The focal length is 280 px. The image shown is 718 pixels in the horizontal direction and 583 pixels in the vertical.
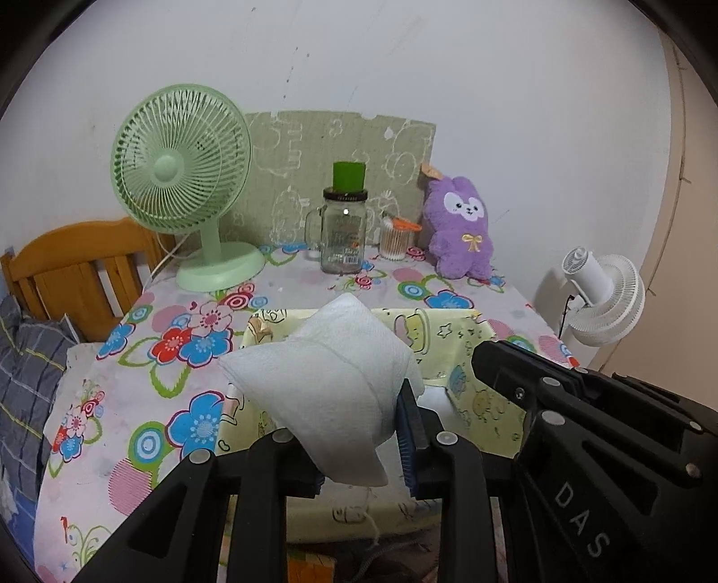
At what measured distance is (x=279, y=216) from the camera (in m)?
0.530

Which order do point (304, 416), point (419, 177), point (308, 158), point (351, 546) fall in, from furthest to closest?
1. point (419, 177)
2. point (308, 158)
3. point (351, 546)
4. point (304, 416)

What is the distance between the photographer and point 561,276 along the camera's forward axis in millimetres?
719

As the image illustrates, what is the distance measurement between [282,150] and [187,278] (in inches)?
11.74

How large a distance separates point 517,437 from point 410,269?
38.5 centimetres

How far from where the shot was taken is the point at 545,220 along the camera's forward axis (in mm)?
603

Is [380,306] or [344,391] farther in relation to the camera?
[380,306]

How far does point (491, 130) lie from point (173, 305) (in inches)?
27.82

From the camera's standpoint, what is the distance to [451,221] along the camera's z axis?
1.545 ft

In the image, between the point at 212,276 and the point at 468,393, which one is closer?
the point at 468,393

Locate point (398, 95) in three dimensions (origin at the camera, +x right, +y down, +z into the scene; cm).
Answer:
(7.2, -42.4, 41.0)

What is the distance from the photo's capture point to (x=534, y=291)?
743 mm

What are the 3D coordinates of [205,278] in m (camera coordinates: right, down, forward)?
(-0.255, -0.058, 0.398)

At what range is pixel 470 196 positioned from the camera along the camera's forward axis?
49.2cm

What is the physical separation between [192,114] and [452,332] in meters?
0.380

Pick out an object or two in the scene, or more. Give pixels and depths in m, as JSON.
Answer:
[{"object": "green lid", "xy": [349, 177], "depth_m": 0.387}, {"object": "white padded pillow", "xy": [323, 381], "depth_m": 0.091}, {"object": "green desk fan", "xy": [180, 157], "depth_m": 0.240}, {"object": "yellow cartoon-print fabric box", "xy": [449, 323], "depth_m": 0.230}]

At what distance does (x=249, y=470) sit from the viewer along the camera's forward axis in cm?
6.0

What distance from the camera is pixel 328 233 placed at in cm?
42.7
